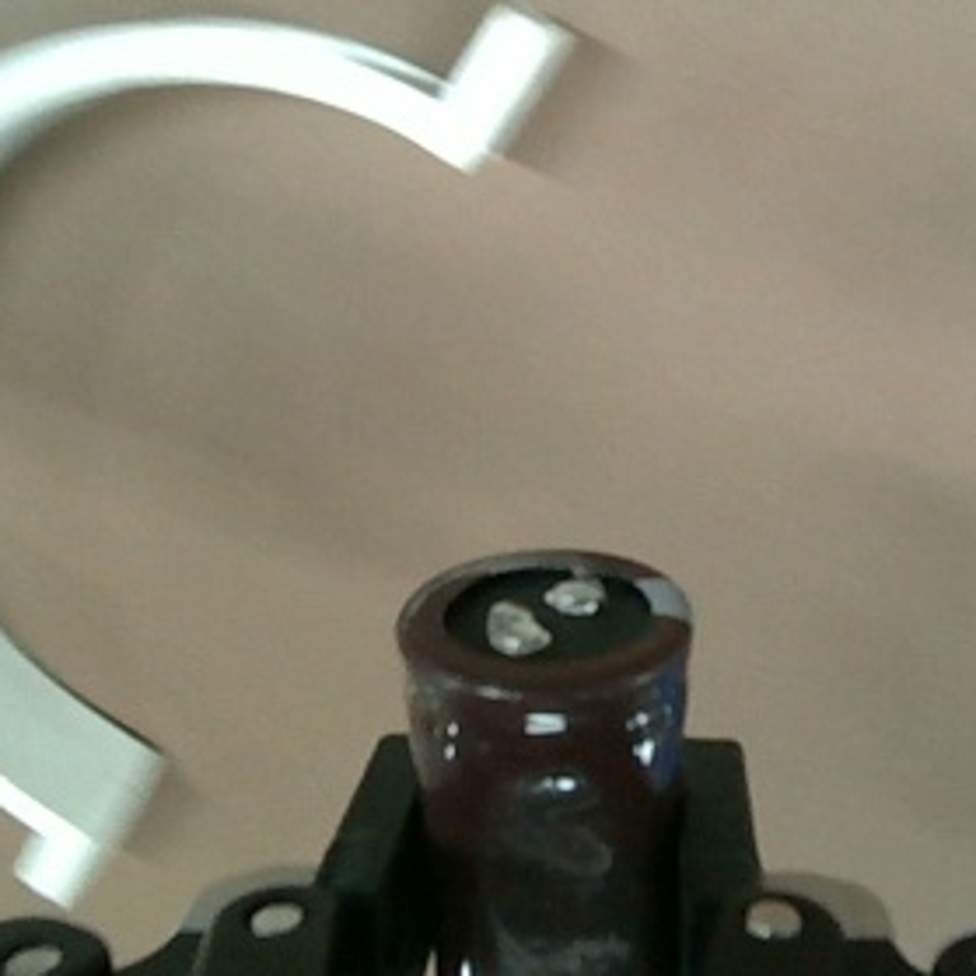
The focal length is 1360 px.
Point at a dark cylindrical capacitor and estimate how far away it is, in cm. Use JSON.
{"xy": [547, 659], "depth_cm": 13.1}
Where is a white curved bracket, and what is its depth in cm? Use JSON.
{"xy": [12, 729], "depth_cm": 26.3}
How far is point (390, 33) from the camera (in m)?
0.229
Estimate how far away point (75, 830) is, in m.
0.258
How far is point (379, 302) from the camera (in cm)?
24.4
